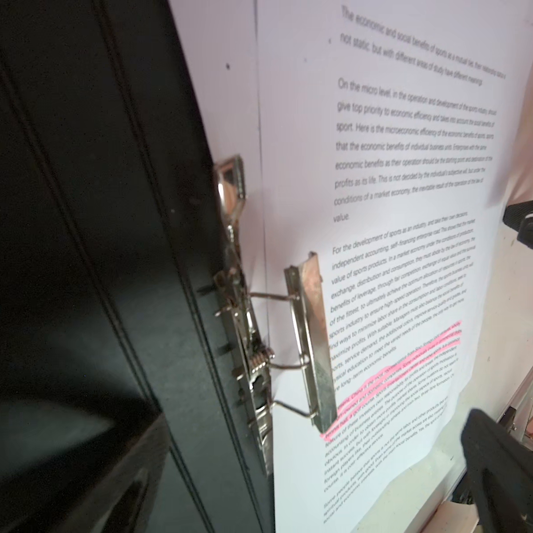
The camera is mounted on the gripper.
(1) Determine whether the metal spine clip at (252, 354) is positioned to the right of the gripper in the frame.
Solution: No
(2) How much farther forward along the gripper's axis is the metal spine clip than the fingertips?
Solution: Looks like 22mm.
